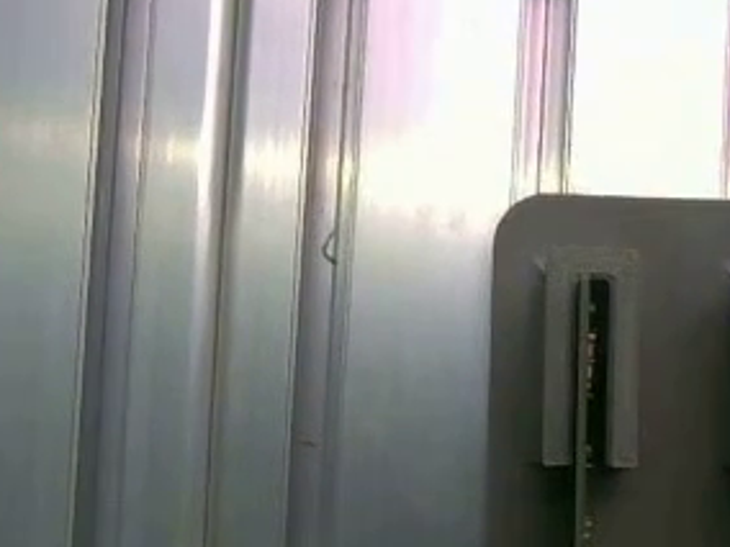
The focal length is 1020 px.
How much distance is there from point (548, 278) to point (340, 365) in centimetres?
4.6

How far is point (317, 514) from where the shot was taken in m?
0.19

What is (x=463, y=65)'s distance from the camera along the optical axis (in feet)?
0.65

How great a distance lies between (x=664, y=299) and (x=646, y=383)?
0.02 m

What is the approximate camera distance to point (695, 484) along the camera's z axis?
0.17 metres

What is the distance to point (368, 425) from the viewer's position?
188mm

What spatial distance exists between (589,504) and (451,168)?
0.07 meters

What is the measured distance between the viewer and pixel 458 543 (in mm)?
181

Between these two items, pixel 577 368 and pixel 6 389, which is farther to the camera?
pixel 6 389

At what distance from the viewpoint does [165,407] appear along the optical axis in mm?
196

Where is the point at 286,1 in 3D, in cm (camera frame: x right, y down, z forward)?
(-1.4, -5.1, 20.7)

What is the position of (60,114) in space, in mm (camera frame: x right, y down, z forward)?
(-56, -29, 208)

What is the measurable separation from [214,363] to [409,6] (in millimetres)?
77

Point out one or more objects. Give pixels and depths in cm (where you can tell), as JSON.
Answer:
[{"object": "grey holder tray", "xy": [692, 309], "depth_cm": 17.8}, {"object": "ram", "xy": [592, 486]}]

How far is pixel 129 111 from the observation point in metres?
0.21

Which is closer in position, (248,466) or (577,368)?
(577,368)

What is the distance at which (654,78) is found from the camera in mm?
194
